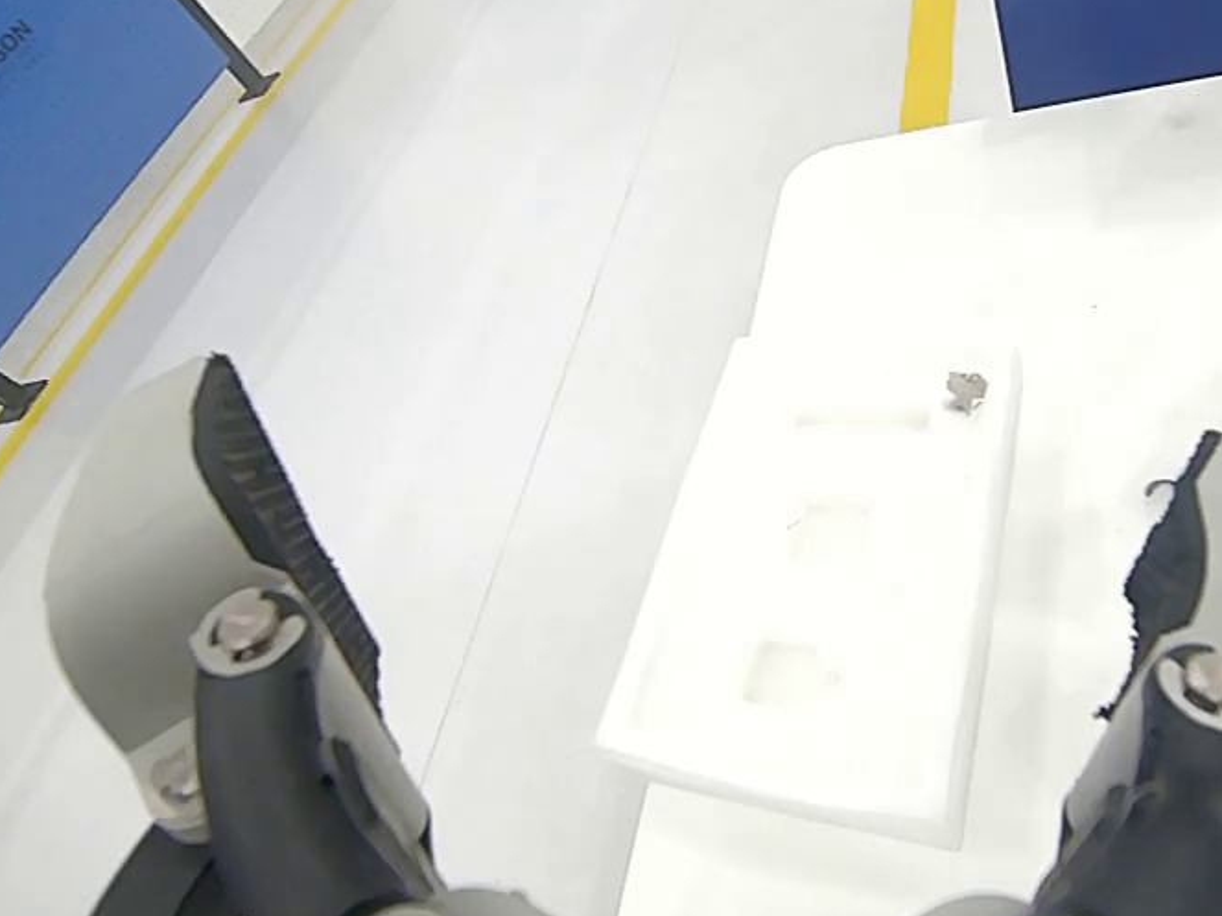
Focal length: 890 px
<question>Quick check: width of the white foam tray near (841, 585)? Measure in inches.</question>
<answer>8.0 inches</answer>
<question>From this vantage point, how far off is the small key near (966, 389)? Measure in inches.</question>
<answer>21.6 inches</answer>
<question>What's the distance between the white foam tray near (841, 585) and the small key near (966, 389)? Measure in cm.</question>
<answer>14.5 centimeters</answer>
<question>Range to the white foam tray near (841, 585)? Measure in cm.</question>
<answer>50.9 centimeters</answer>
